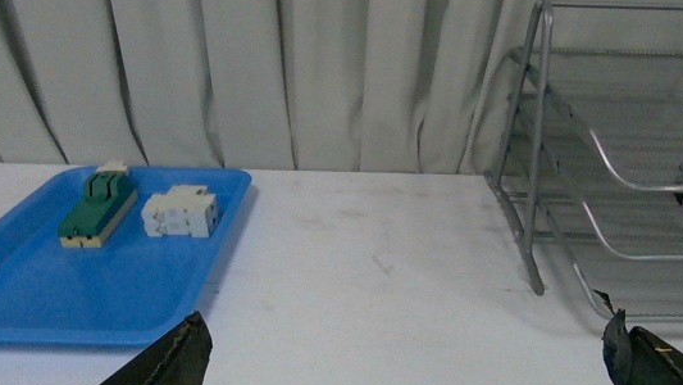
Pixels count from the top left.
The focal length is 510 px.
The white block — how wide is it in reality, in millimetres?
90
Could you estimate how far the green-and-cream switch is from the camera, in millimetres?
630
